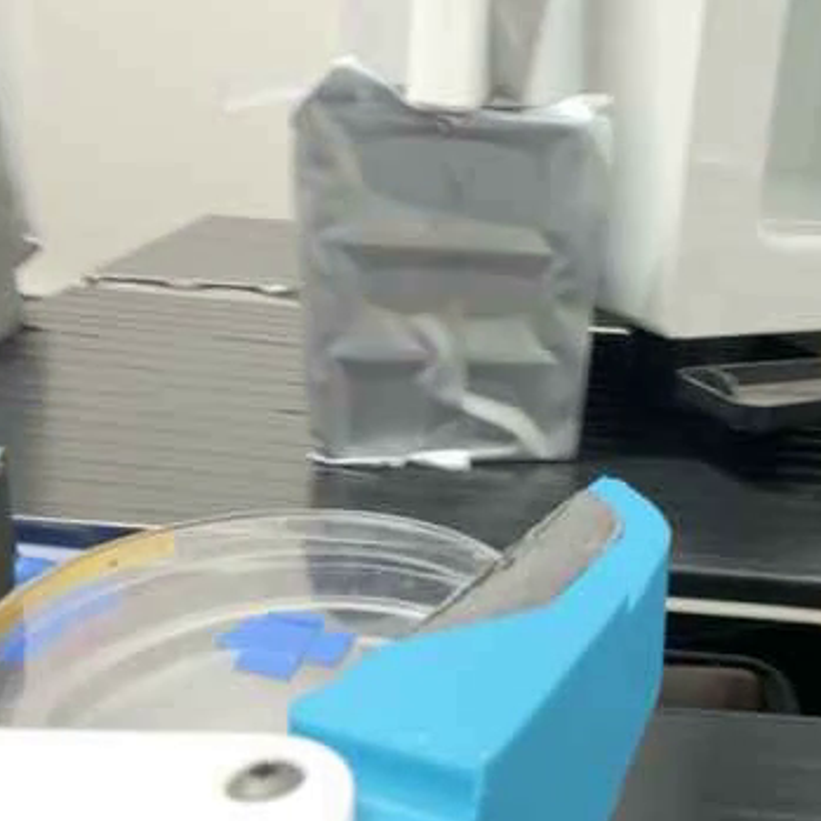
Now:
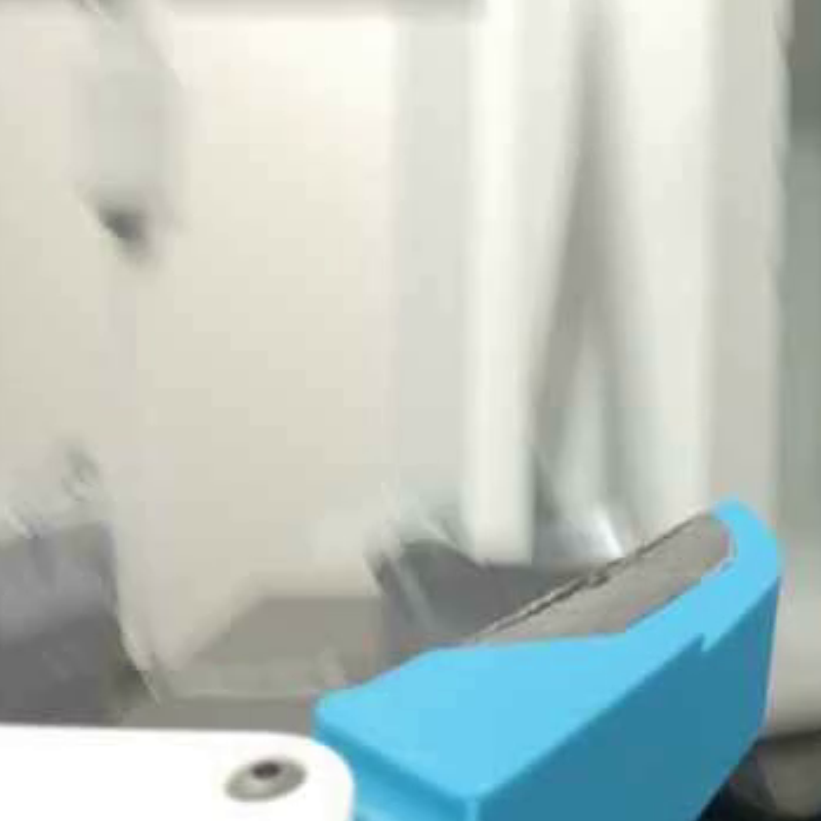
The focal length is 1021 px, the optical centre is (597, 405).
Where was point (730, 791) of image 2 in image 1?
[689, 389]
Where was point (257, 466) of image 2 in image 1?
[195, 81]
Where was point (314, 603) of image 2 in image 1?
[258, 225]
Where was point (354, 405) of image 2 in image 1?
[301, 16]
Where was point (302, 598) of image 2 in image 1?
[246, 221]
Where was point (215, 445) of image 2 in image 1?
[146, 53]
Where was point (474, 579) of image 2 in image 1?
[407, 127]
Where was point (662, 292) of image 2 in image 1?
out of view
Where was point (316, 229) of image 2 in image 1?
out of view
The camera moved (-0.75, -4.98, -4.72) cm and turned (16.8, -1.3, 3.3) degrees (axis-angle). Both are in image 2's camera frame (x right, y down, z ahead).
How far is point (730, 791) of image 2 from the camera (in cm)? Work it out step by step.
In image 1: (689, 389)
Lens distortion: small
Without the rotation = (689, 389) rotated by (-16.8, 1.3, -3.3) degrees = (724, 690)
Shift in y = 690 - 791 = -101 px
Pixels from centre = 690 - 405 = 285 px
Depth = (focal length × move down - pixels from centre × move ahead) / shift = (1021 × (-4.98) - 285 × (-4.72)) / (-101) = (-5084.58 - (-1345.2)) / (-101) = -3739.38 / (-101) = 37.0 cm
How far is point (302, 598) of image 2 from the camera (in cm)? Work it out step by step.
In image 1: (246, 221)
Lens distortion: small
Without the rotation = (246, 221) rotated by (-16.8, 1.3, -3.3) degrees = (273, 543)
Shift in y = 543 - 598 = -55 px
Pixels from centre = 543 - 405 = 138 px
Depth = (focal length × move down - pixels from centre × move ahead) / shift = (1021 × (-4.98) - 138 × (-4.72)) / (-55) = (-5084.58 - (-651.36)) / (-55) = -4433.22 / (-55) = 80.6 cm
